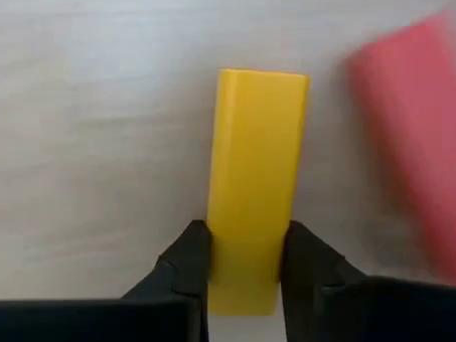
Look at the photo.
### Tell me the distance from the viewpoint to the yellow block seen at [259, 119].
8.8 centimetres

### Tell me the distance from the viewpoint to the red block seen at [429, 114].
8.9 centimetres

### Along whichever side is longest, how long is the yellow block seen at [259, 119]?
7.3 centimetres

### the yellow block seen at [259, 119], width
2.4 centimetres

